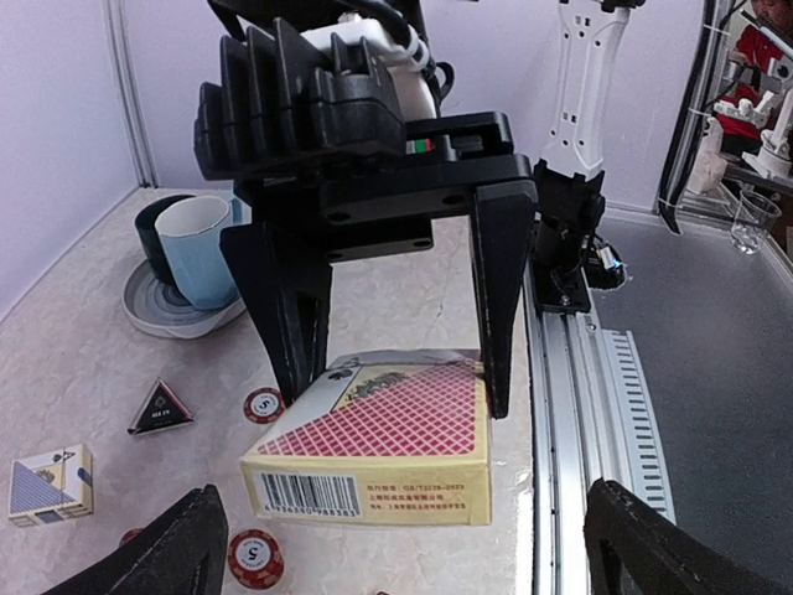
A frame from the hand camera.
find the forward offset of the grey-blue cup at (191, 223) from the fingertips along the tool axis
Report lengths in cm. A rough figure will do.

Roughly 36 cm.

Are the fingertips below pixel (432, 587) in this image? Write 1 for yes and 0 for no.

0.

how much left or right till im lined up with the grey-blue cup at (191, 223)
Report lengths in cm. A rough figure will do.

Something like 22 cm to the left.

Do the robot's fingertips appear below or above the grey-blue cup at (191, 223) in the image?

The robot's fingertips appear below the grey-blue cup at (191, 223) in the image.

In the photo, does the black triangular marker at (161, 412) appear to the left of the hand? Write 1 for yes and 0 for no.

1

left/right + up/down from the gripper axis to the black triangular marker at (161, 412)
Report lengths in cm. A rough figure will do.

It's 23 cm to the left and 17 cm down.

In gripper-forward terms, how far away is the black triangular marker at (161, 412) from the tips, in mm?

223 mm or so.

